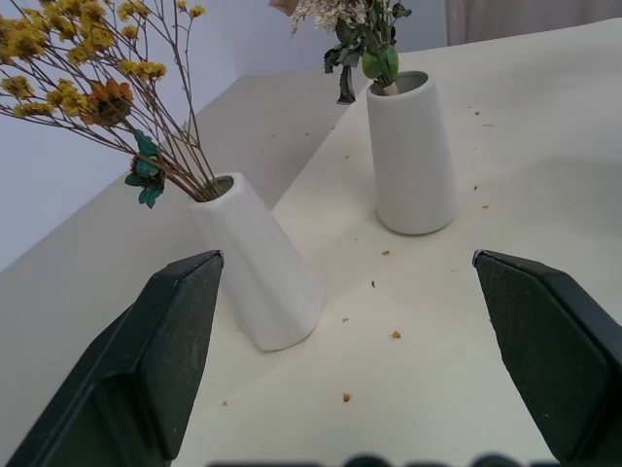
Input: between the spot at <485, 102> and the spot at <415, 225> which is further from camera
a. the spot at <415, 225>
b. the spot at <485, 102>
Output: b
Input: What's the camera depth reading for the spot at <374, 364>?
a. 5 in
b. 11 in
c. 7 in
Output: b
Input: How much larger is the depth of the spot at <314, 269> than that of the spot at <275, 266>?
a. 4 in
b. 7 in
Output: a
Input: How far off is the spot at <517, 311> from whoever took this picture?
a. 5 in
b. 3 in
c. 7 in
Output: b
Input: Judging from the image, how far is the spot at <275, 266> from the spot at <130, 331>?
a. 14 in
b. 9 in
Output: b
